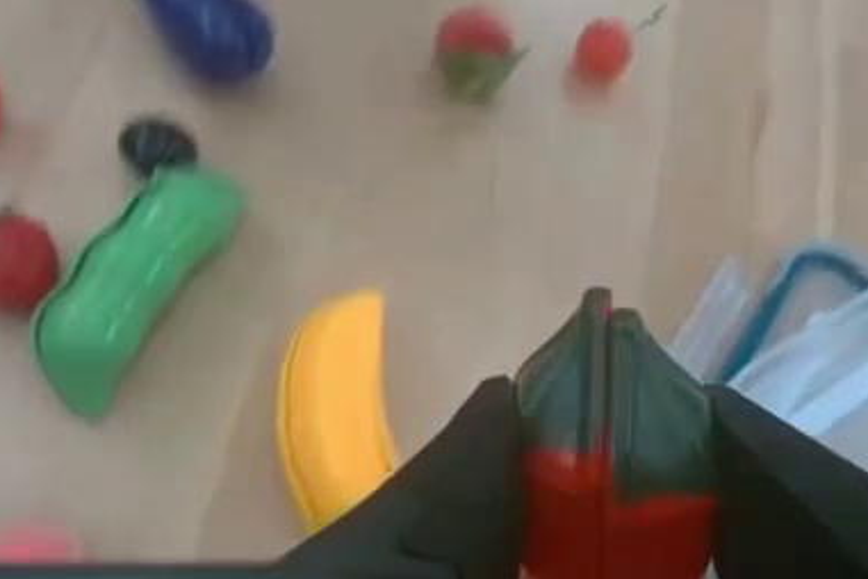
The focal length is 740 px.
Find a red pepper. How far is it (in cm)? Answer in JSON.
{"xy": [595, 557], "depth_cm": 8.5}
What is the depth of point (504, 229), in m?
0.311
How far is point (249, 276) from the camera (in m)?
0.274
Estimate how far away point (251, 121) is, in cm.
29.6
